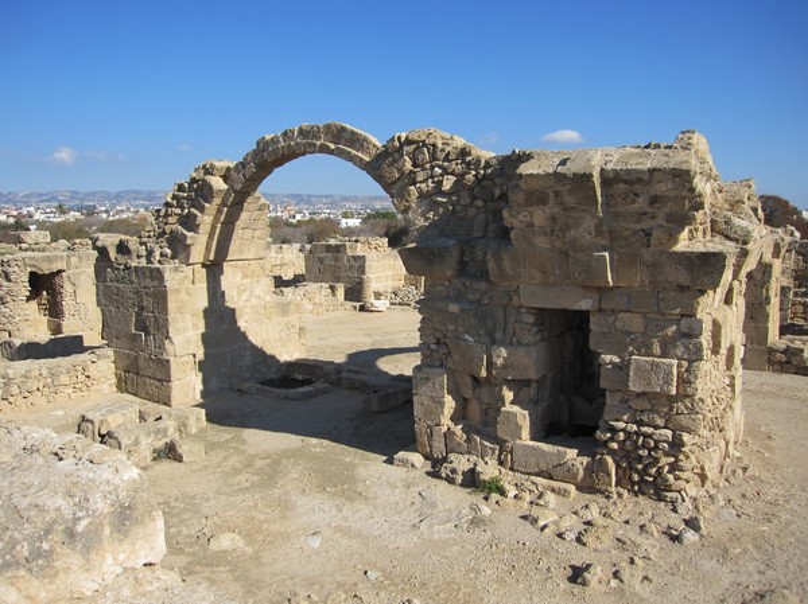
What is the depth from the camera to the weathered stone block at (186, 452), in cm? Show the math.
Edges: (167, 451), (205, 451)
Real size across the view: about 39.2 cm
Size in pixels = 205 - 167 = 38 px
Focal length: about 680 px
Depth = focal length * real size / size in pixels = 680 * 39.2 / 38 = 701.5 cm
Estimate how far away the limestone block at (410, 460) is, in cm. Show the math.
Edges: (392, 457), (424, 462)
Real size across the view: about 31.1 cm
Size in pixels = sqrt((424 - 392)^2 + (462 - 457)^2) = 32 px
Depth = focal length * real size / size in pixels = 680 * 31.1 / 32 = 660.9 cm
